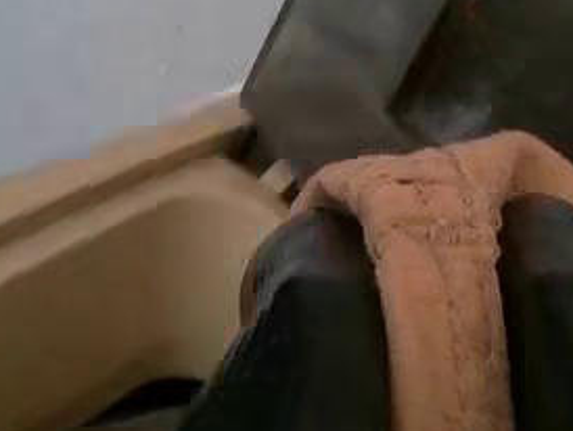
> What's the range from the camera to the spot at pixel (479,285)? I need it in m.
0.070m or so.
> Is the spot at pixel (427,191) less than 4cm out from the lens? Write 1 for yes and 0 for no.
0
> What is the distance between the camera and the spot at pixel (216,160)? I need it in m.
Somewhere near 0.354m.
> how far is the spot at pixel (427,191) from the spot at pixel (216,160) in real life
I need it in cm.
About 28.1cm, straight-line.
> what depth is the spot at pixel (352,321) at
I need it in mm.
That's 65mm.
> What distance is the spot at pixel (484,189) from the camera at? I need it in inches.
3.2in, roughly.
